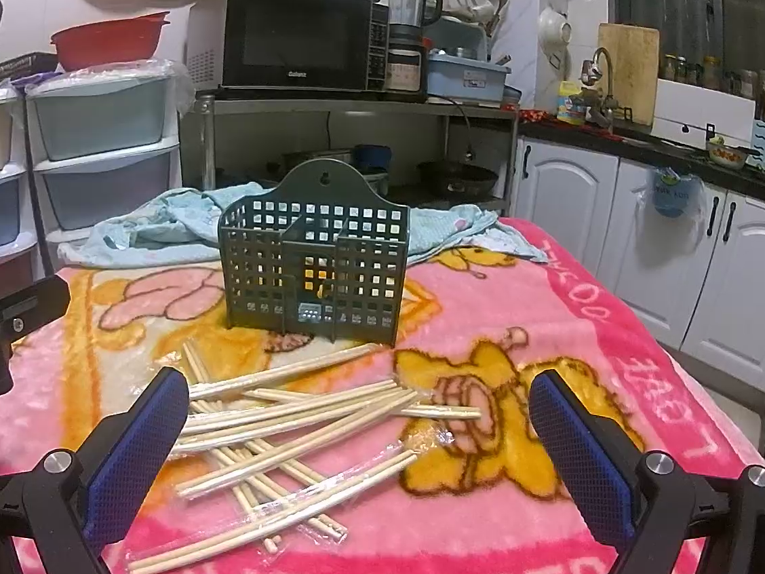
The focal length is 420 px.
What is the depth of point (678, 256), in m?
1.076
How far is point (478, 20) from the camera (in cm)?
142.4
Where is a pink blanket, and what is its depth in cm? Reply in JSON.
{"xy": [466, 567], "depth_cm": 18.1}
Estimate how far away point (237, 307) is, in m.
0.403
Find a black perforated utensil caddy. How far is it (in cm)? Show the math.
Position in the image: (315, 252)
Endpoints: (219, 235), (406, 258)
Apparent span = √((406 − 219)² + (258 − 235)²) = 188 px
Actual span ≈ 17.4 cm
Depth = focal length × actual span / apparent span = 420 × 17.4 / 188 = 38.9 cm
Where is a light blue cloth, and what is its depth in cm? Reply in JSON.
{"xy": [172, 231], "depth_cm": 58.6}
